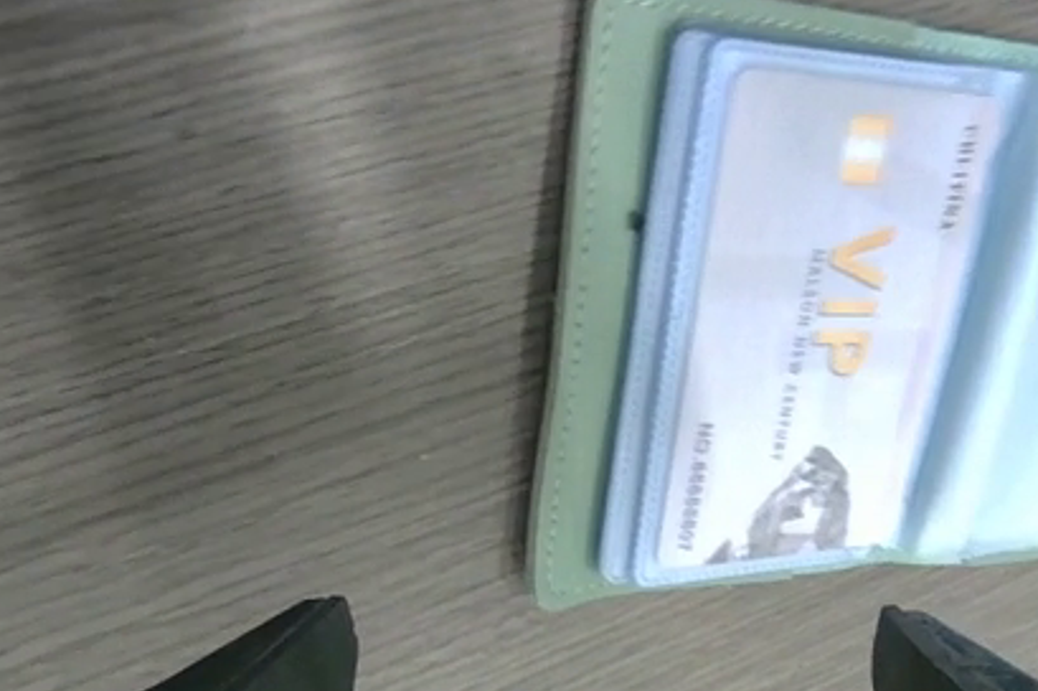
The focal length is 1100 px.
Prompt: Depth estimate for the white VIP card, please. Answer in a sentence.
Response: From where the picture was taken, the white VIP card is about 7.2 in away.

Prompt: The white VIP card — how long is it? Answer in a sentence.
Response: Based on the photo, the length of the white VIP card is estimated at 3.6 in.

